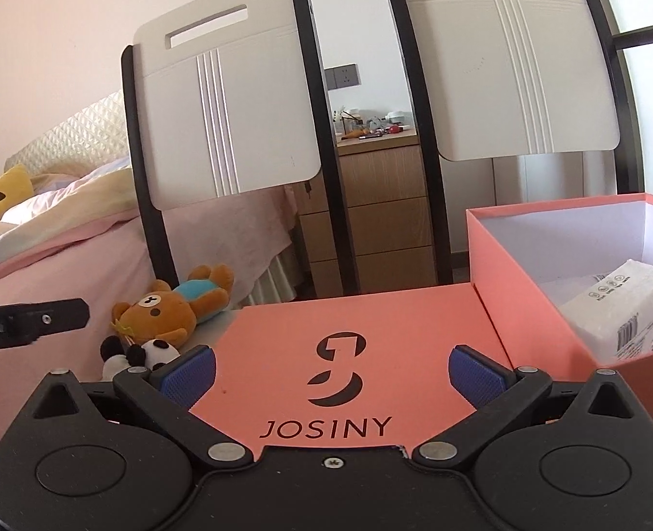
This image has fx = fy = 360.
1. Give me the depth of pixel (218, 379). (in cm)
About 33.9 centimeters.
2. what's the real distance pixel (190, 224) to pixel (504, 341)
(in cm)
About 61.7 centimeters.
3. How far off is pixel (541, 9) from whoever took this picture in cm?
About 35.3 centimeters.
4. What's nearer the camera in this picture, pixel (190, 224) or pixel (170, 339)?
Pixel (170, 339).
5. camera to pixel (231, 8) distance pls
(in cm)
About 44.5 centimeters.
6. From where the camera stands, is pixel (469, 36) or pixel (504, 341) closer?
Pixel (504, 341).
